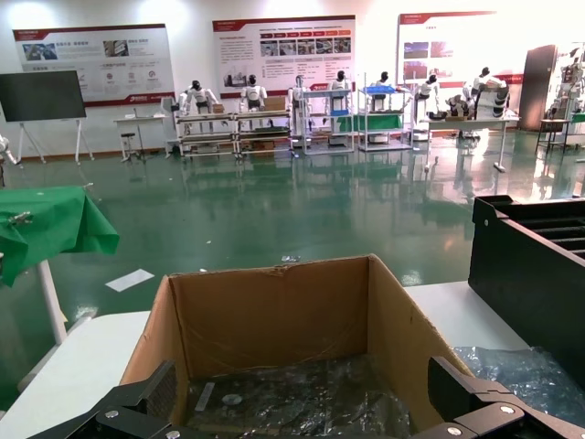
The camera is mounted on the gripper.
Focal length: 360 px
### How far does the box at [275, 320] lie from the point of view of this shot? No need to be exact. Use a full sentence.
Relative to the camera, the box at [275, 320] sits at a depth of 43 centimetres.

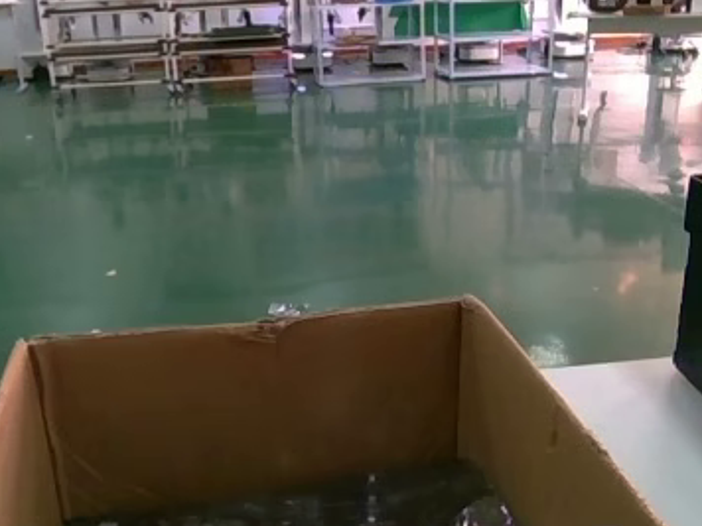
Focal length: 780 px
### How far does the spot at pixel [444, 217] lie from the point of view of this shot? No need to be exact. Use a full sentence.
Relative to the camera, the spot at pixel [444, 217] sits at a depth of 330 centimetres.

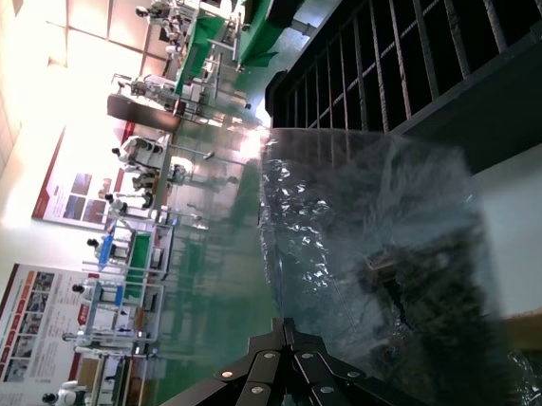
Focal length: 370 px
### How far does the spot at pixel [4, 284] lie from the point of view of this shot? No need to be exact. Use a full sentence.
Relative to the camera, the spot at pixel [4, 284] sits at a depth of 671 centimetres.

